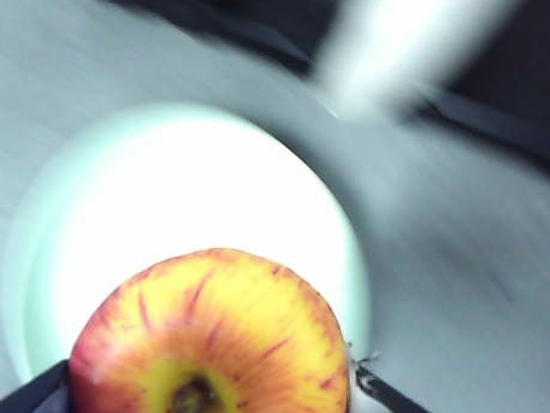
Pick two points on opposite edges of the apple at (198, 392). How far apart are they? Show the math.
True size ≈ 6.1 cm
Edge pixels: (71, 399), (347, 386)
Size in the image = √((347 − 71)² + (399 − 386)²) = 276 px
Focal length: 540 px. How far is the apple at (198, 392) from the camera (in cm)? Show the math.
Distance = focal length × true size / size in the image = 540 × 6.1 / 276 = 11.9 cm
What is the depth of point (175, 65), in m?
0.342
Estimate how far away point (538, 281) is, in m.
0.265
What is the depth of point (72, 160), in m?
0.355
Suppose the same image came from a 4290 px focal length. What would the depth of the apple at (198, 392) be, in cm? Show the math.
Distance = focal length × true size / size in the image = 4290 × 6.1 / 276 = 94.8 cm
